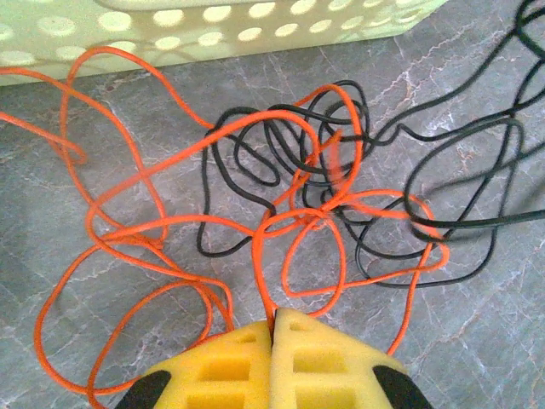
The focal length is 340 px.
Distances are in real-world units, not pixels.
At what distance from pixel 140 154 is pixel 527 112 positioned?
20.9 cm

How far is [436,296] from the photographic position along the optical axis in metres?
0.162

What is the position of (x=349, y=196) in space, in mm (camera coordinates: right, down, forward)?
(36, -4, 150)

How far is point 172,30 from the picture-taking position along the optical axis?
4.07 inches

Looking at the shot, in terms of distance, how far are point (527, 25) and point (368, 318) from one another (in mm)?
193

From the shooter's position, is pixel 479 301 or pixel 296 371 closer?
pixel 296 371

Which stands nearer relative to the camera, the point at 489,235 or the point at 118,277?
the point at 118,277

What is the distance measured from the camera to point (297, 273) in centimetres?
14.2

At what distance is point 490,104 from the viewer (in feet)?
0.596

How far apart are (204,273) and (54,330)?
54mm

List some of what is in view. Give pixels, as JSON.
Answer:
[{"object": "orange cable", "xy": [311, 219]}, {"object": "black cable", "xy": [477, 224]}]

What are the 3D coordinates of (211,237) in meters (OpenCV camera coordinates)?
(-0.022, 0.013, 0.133)

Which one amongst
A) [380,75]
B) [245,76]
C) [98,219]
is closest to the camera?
[98,219]

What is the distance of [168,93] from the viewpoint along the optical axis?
0.432 ft

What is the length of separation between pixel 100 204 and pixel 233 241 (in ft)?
0.168

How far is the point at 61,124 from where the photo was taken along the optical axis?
0.119 m

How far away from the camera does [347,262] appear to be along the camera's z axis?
14.9cm

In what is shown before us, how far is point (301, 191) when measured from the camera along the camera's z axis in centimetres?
14.4
